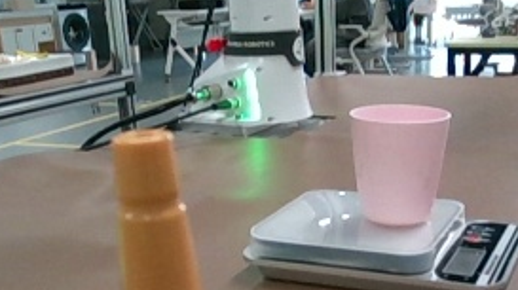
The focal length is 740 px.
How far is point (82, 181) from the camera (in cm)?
88.3
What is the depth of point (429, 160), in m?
0.548
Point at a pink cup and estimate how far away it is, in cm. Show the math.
Position in the image: (397, 139)
Endpoints: (355, 164), (441, 164)
Size in pixels = 441 - 355 = 86 px
True size ~ 6.4 cm
Distance = focal length * true size / size in pixels = 740 * 6.4 / 86 = 55.1 cm
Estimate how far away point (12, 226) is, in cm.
71.9
